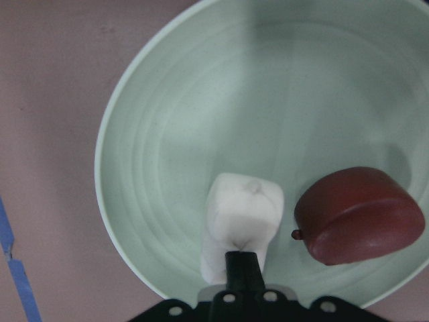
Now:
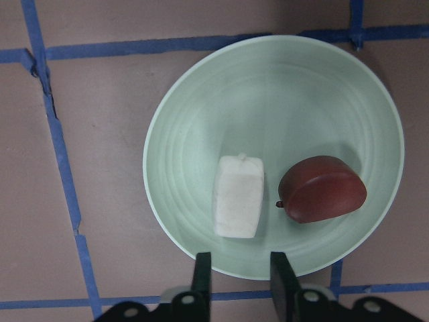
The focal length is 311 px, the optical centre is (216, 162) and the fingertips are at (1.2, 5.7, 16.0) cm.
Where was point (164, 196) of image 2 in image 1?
[130, 216]
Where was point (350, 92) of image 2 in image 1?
[415, 78]
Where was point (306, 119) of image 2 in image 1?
[344, 112]
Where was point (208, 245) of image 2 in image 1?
[198, 283]
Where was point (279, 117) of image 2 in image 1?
[304, 109]
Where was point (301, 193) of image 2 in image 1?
[332, 227]
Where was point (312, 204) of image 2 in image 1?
[346, 241]
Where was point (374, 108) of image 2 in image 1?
out of view
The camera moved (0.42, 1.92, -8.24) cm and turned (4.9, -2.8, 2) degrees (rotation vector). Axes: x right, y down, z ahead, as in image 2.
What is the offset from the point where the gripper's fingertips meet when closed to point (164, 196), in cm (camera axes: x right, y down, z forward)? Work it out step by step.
Match in image 1: (130, 216)
Lens distortion: small
Without the rotation = (130, 216) rotated by (-4.9, 2.8, -2) degrees = (147, 246)
Disparity in y = 246 − 196 = 50 px
Pixels from centre = 246 − 162 = 84 px
Depth = (focal length × move down − pixels from centre × move ahead) ÷ disparity = (311 × 1.92 − 84 × (-8.24)) ÷ 50 = (597.12 − (-692.16)) ÷ 50 = 1289.28 ÷ 50 = 25.8 cm
Right of the camera = (x − centre x) × depth ÷ focal length = (164 − 216) × 25.8 ÷ 311 = -4.3 cm
Down from the camera = (y − centre y) × depth ÷ focal length = (196 − 162) × 25.8 ÷ 311 = 2.8 cm
Offset = (right, down, depth) − fingertips = (-4.3, 2.8, 25.8) − (1.2, 5.7, 16.0) = (-5.5, -2.9, 9.8) cm
Is that point where the fingertips would close? no
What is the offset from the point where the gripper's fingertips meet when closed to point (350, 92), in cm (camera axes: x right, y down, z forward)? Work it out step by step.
Match in image 1: (415, 78)
Lens distortion: small
Without the rotation = (415, 78) rotated by (-4.9, 2.8, -2) degrees = (430, 97)
Disparity in x = 430 − 350 = 80 px
Pixels from centre = 430 − 216 = 214 px
Depth = (focal length × move right − pixels from centre × move ahead) ÷ disparity = (311 × 0.42 − 214 × (-8.24)) ÷ 80 = (130.62 − (-1763.36)) ÷ 80 = 1893.98 ÷ 80 = 23.7 cm
Right of the camera = (x − centre x) × depth ÷ focal length = (350 − 216) × 23.7 ÷ 311 = 10.2 cm
Down from the camera = (y − centre y) × depth ÷ focal length = (92 − 162) × 23.7 ÷ 311 = -5.3 cm
Offset = (right, down, depth) − fingertips = (10.2, -5.3, 23.7) − (1.2, 5.7, 16.0) = (9.0, -11.0, 7.7) cm
Is that point where the fingertips would close? no
